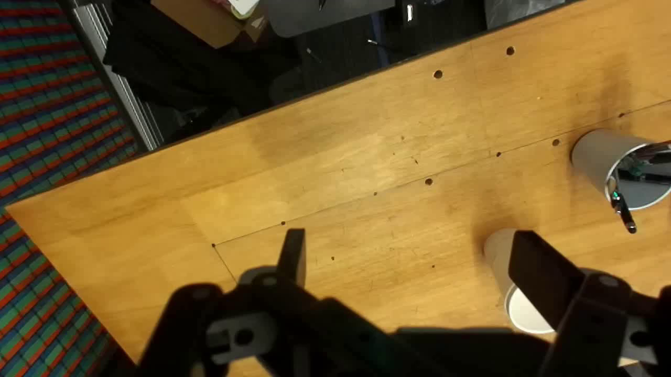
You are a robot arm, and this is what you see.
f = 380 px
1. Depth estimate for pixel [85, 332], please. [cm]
Approximately 93.3 cm.
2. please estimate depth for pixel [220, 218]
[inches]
Approximately 20.4 in.
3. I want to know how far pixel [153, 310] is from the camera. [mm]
Approximately 582 mm.
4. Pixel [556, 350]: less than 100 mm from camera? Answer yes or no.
Yes.
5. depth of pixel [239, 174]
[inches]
Approximately 19.3 in.
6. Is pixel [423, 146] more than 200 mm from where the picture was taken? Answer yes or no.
Yes.
